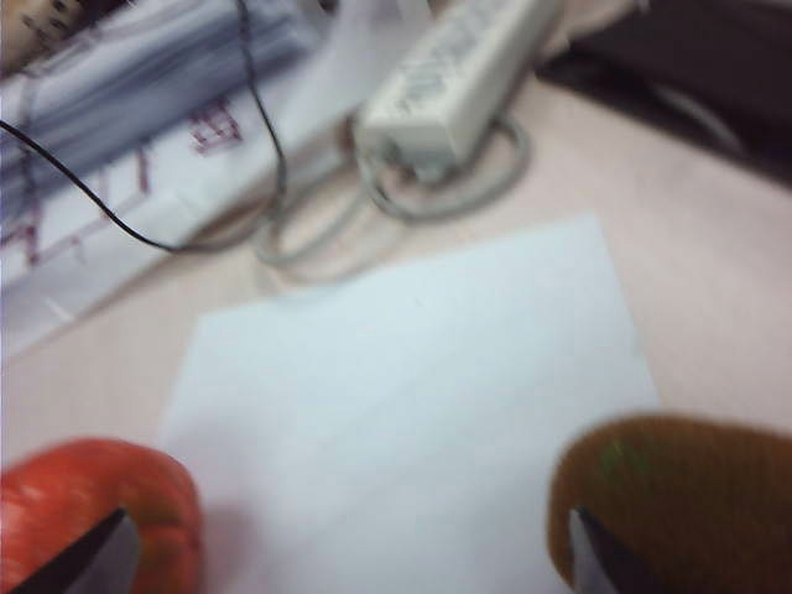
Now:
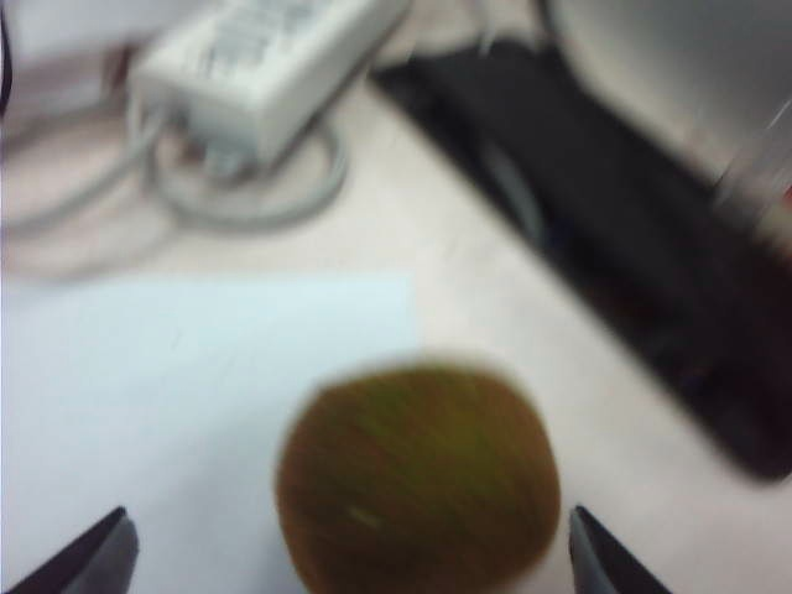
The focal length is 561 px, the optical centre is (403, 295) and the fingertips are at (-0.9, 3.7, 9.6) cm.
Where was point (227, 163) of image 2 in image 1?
[431, 171]
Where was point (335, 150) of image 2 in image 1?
[516, 136]
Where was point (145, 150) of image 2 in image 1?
[372, 182]
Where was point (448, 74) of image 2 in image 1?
[608, 42]
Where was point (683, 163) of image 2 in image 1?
out of view
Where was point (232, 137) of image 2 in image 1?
[433, 154]
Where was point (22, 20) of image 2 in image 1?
[281, 125]
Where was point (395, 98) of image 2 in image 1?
[563, 80]
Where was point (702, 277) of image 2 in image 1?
out of view
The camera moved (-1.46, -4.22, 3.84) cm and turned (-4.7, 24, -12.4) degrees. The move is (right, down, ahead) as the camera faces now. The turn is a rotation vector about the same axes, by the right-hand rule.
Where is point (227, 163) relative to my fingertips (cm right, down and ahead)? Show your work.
In image 1: (431, 171)
Lens distortion: small
Without the rotation = (431, 171) rotated by (4.7, -24, 12.4) degrees = (221, 95)
Parallax in y = 95 - 163 = -68 px
Pixels from centre = 95 - 295 = -200 px
Depth = (focal length * move down - pixels from centre * move ahead) / parallax = (561 * (-4.22) - (-200) * 3.84) / (-68) = (-2367.42 - (-768)) / (-68) = -1599.42 / (-68) = 23.5 cm
Right of the camera = (x - centre x) * depth / focal length = (227 - 403) * 23.5 / 561 = -7.4 cm
Down from the camera = (y - centre y) * depth / focal length = (163 - 295) * 23.5 / 561 = -5.5 cm
Offset = (right, down, depth) - fingertips = (-7.4, -5.5, 23.5) - (-0.9, 3.7, 9.6) = (-6.5, -9.2, 13.9) cm
Between the fingers? no
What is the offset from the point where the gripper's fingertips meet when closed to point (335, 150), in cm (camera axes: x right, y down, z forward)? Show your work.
In image 1: (516, 136)
Lens distortion: small
Without the rotation = (516, 136) rotated by (4.7, -24, 12.4) degrees = (317, 89)
Parallax in y = 89 - 150 = -61 px
Pixels from centre = 89 - 295 = -206 px
Depth = (focal length * move down - pixels from centre * move ahead) / parallax = (561 * (-4.22) - (-206) * 3.84) / (-61) = (-2367.42 - (-791.04)) / (-61) = -1576.38 / (-61) = 25.8 cm
Right of the camera = (x - centre x) * depth / focal length = (335 - 403) * 25.8 / 561 = -3.1 cm
Down from the camera = (y - centre y) * depth / focal length = (150 - 295) * 25.8 / 561 = -6.7 cm
Offset = (right, down, depth) - fingertips = (-3.1, -6.7, 25.8) - (-0.9, 3.7, 9.6) = (-2.2, -10.4, 16.2) cm
Between the fingers? no
